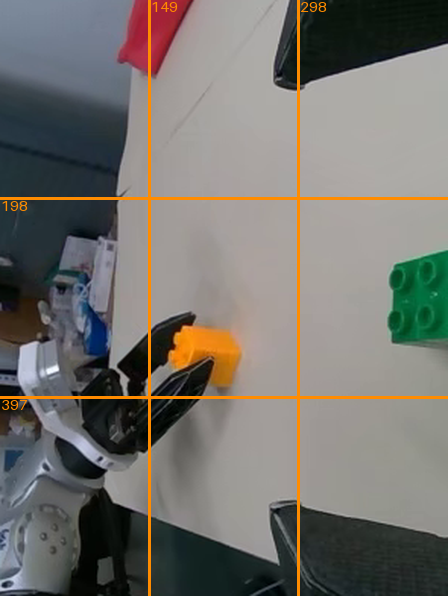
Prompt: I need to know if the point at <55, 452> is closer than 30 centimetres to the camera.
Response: No.

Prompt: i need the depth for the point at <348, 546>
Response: 7.9 centimetres.

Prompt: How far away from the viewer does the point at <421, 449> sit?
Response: 24.1 centimetres.

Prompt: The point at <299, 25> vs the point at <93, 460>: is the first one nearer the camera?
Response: Yes.

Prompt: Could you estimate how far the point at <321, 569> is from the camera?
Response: 7.3 centimetres.

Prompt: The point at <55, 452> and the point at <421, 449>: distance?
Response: 29.5 centimetres.

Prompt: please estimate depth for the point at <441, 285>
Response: 19.5 centimetres.

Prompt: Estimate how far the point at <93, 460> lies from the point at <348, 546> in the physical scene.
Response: 37.0 centimetres.

